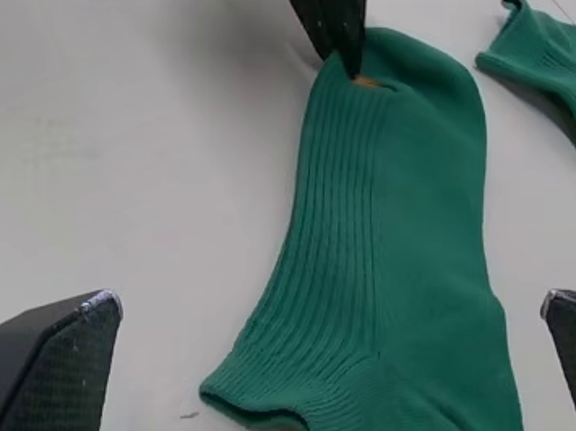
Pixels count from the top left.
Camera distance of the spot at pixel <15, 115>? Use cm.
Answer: 23.9 cm
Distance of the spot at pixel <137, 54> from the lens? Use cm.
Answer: 27.6 cm
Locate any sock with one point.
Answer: <388, 250>
